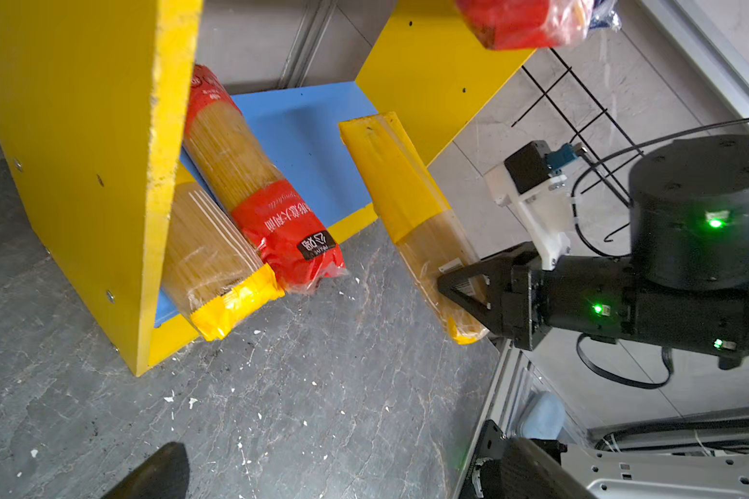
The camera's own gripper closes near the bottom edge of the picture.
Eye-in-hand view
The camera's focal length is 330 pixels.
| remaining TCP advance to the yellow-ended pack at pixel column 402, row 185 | 296 mm |
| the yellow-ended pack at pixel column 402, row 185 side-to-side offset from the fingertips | 64 mm right |
